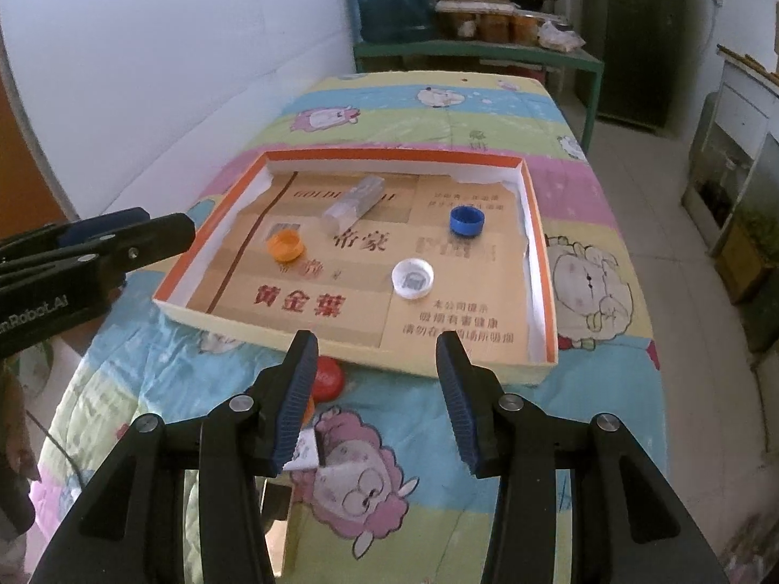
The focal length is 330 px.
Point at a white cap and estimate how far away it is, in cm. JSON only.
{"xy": [412, 278], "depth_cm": 24.6}
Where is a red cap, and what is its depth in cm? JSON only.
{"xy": [329, 379], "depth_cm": 19.5}
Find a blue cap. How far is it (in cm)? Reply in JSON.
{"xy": [466, 221], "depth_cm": 28.9}
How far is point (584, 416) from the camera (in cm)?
16.4
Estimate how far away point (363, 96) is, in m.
0.571
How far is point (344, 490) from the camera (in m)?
0.155
